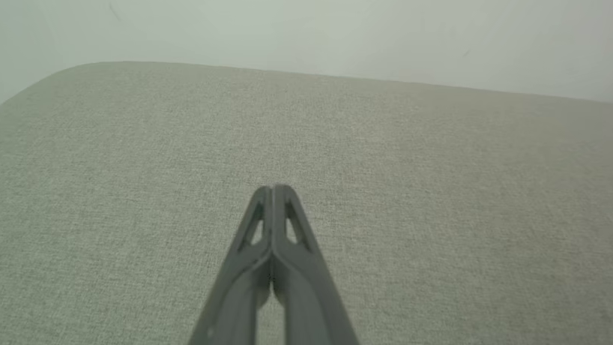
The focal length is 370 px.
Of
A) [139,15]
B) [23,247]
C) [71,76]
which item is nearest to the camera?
[23,247]

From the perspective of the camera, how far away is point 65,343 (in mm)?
162

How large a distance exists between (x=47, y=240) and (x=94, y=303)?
6.2 cm

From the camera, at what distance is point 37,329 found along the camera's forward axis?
0.540 feet

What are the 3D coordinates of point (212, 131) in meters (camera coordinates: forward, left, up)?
(0.314, 0.083, 0.036)

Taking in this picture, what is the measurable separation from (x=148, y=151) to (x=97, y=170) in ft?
0.14

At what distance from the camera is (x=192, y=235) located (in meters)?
0.22

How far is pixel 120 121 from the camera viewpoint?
32.2 centimetres

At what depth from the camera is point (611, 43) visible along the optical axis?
0.64 m

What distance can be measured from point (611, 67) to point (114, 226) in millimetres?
813

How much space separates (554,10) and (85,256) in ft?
2.41

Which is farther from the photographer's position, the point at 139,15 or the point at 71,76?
the point at 139,15

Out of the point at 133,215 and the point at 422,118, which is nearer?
the point at 133,215

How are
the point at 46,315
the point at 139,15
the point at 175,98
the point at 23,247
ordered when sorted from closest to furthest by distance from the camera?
the point at 46,315 < the point at 23,247 < the point at 175,98 < the point at 139,15

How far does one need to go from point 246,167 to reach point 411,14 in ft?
1.55

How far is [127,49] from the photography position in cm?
62.1

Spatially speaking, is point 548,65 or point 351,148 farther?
point 548,65

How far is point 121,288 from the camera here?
188 millimetres

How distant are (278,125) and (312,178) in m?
0.08

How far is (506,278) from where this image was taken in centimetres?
22.3

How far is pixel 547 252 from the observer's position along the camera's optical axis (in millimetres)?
242

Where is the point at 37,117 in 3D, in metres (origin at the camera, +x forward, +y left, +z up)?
(0.329, 0.265, 0.055)

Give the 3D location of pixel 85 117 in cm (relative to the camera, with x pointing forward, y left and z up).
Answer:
(32.8, 21.2, 5.4)
